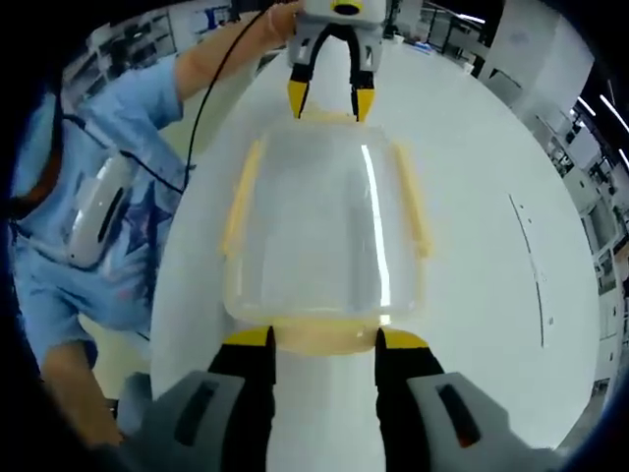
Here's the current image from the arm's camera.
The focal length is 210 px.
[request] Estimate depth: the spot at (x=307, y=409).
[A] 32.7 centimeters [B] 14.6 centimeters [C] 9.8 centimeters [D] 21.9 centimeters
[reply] [B]
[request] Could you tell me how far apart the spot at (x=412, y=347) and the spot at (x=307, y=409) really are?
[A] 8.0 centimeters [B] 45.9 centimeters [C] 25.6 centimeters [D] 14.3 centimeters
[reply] [D]
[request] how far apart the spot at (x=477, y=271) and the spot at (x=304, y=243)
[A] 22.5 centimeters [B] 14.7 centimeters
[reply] [A]
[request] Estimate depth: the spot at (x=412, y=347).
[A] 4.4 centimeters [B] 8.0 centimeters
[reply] [B]
